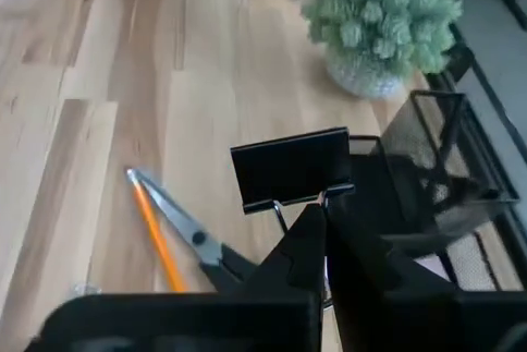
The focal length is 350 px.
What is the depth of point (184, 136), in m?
0.318
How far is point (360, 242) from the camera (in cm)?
7.7
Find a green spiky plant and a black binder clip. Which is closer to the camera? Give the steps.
Green spiky plant: pixel (381, 14), depth ≈ 30.9 cm
Black binder clip: pixel (291, 167), depth ≈ 11.0 cm
Compare the depths: 11.0 < 30.9
Answer: black binder clip
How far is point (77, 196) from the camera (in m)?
0.263
